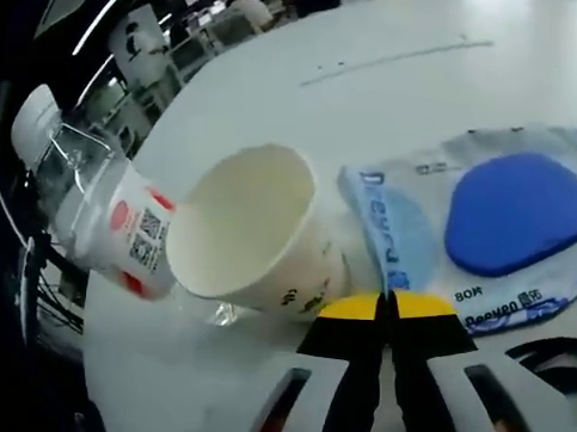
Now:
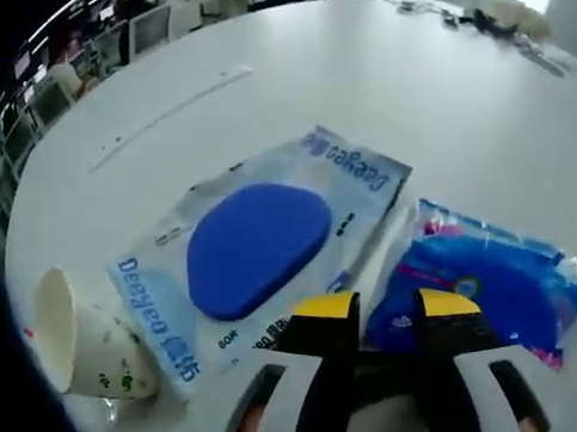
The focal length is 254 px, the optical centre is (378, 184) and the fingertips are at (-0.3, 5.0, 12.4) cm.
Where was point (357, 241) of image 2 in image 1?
out of view
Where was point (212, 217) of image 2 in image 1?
[486, 168]
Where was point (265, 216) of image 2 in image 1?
[545, 189]
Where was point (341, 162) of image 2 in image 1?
out of view
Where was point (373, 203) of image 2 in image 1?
out of view
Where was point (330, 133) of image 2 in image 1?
out of view
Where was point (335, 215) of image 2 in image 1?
out of view
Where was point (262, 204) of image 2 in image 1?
[539, 176]
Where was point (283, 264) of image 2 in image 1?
[551, 241]
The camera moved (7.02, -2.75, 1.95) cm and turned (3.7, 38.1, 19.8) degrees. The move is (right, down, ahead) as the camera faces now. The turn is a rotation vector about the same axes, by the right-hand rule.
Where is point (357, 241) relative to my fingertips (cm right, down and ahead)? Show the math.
Match in image 1: out of view, so can't triangulate
Depth ≈ 15.3 cm
Right of the camera = (x - centre x) * depth / focal length = (357 - 378) * 15.3 / 254 = -1.3 cm
Down from the camera = (y - centre y) * depth / focal length = (241 - 184) * 15.3 / 254 = 3.4 cm
From the fingertips = (right, down, depth) - fingertips = (-1.3, 3.4, 15.3) - (-0.3, 5.0, 12.4) = (-1.0, -1.6, 2.9) cm
Between the fingers? no
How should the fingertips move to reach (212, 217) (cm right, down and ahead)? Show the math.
Match in image 1: (486, 168)
Lens distortion: too large to triangulate
Depth ≈ 14.7 cm
Right of the camera ≈ -11.5 cm
Down from the camera ≈ 2.3 cm
From the fingertips = (right, down, depth) - fingertips = (-11.5, 2.3, 14.7) - (-0.3, 5.0, 12.4) = (-11.2, -2.7, 2.3) cm
Between the fingers? no
